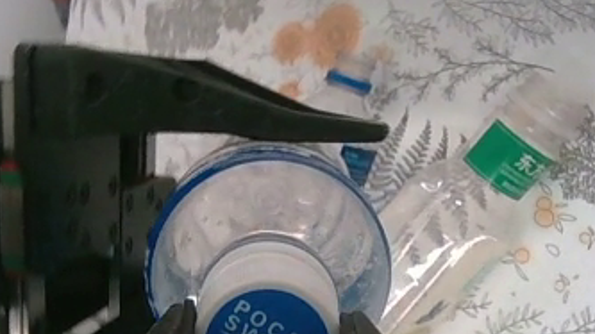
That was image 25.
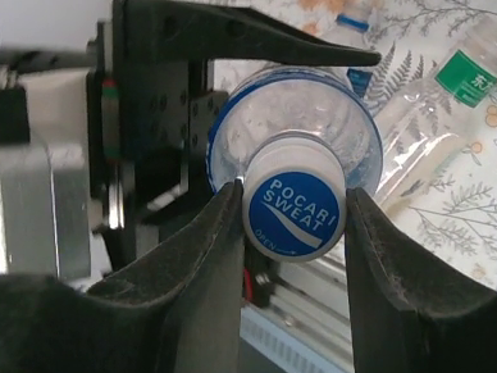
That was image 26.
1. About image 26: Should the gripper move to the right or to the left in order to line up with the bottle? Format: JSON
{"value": "right"}
